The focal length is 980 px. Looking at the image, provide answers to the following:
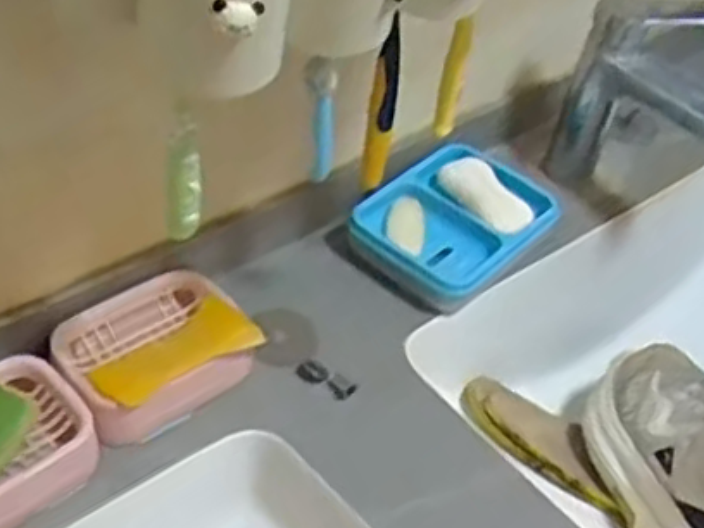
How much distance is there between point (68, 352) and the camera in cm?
65.0

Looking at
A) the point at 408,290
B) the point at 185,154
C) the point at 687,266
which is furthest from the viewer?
the point at 687,266

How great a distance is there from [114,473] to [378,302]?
237 mm

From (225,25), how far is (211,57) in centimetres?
2.7

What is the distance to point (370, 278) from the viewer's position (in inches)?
29.81

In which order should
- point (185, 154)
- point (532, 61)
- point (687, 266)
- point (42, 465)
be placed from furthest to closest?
point (687, 266) > point (532, 61) > point (42, 465) > point (185, 154)

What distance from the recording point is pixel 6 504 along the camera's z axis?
22.63 inches

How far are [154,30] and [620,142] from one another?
0.623 meters

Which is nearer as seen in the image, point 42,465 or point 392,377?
point 42,465

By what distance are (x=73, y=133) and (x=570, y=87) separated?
454 mm

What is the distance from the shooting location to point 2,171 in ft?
1.880

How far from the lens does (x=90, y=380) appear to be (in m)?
0.613

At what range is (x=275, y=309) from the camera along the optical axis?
71.8cm

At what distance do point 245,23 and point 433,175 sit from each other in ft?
1.400

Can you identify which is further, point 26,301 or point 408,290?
point 408,290

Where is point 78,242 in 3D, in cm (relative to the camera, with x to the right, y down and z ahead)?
(-18.2, -1.4, 64.7)

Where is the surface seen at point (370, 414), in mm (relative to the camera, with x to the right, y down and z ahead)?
(12, 101, 657)

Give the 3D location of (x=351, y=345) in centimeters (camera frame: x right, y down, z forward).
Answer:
(-0.1, 5.8, 70.2)

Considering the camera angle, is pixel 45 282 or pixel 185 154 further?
pixel 45 282

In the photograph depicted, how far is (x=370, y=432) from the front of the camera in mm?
643

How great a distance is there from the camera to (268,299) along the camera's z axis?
0.722 m

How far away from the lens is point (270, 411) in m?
0.655

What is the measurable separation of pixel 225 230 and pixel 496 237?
0.209m
